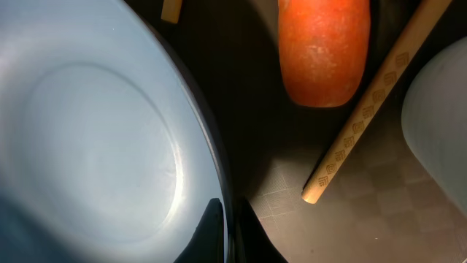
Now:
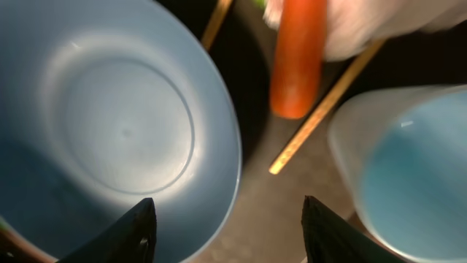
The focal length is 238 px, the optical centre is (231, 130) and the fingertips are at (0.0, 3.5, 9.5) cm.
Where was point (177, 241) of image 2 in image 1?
out of view
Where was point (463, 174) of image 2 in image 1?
out of view
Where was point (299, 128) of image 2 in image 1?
[344, 125]
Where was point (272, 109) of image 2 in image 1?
[289, 97]
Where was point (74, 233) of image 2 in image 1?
out of view
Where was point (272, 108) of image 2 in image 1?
[289, 95]
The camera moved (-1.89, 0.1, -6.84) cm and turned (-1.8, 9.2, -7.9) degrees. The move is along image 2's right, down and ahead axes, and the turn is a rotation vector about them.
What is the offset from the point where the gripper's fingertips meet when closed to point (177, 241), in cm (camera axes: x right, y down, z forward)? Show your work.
In image 1: out of view, so can't triangulate
Estimated depth ≈ 18.4 cm
Right of the camera = (x - centre x) * depth / focal length = (177 - 231) * 18.4 / 238 = -4.2 cm
Down from the camera = (y - centre y) * depth / focal length = (241 - 130) * 18.4 / 238 = 8.6 cm
Offset = (right, down, depth) - fingertips = (-4.2, 8.6, 18.4) - (0.0, 3.5, 9.5) = (-4.2, 5.1, 8.9) cm
Between the fingers? no
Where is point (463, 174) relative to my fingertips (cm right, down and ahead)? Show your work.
In image 1: out of view, so can't triangulate
Estimated depth ≈ 11.5 cm
Right of the camera ≈ 11.4 cm
Down from the camera ≈ 2.2 cm
Offset = (right, down, depth) - fingertips = (11.4, 2.2, 11.5) - (0.0, 3.5, 9.5) = (11.4, -1.3, 2.0) cm
Between the fingers? no
